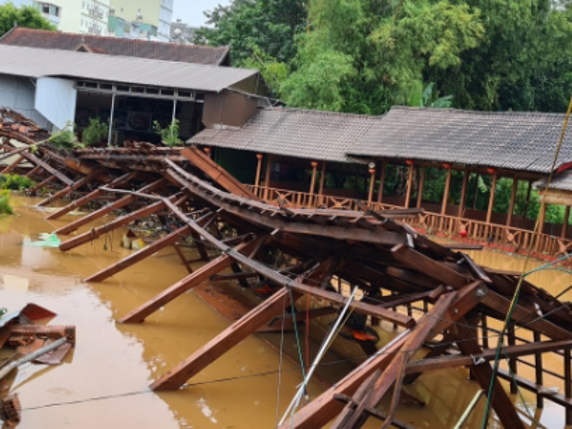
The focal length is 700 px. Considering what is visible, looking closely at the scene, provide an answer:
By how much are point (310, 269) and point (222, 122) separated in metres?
21.6

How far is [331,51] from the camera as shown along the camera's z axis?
30.2 meters

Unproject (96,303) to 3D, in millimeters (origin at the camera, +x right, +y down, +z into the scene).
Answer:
(-2867, 1343, 10365)

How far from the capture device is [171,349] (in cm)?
870

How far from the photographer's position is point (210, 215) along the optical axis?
38.6 ft

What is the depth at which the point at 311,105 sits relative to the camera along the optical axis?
30.9 m

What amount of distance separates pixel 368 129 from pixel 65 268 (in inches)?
596

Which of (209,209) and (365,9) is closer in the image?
(209,209)

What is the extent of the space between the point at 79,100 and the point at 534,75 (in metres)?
23.3

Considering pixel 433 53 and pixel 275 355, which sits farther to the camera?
pixel 433 53

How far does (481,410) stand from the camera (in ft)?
26.7

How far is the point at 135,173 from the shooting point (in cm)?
1793

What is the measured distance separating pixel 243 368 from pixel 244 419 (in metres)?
1.53

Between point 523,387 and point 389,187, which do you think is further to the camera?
point 389,187

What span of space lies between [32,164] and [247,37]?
2039cm

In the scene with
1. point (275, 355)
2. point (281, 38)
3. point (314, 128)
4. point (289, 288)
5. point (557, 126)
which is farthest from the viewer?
point (281, 38)

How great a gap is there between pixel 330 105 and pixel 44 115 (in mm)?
12288

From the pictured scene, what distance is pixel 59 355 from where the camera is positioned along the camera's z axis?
25.4 ft

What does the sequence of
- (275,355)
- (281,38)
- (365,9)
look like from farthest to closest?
1. (281,38)
2. (365,9)
3. (275,355)

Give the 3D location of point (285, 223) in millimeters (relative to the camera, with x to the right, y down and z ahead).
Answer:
(-12, 106, 8006)

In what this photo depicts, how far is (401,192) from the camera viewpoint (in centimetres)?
2858

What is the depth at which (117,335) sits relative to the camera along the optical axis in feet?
29.1

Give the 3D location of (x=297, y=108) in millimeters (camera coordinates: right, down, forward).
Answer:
(475, -4360, 28899)
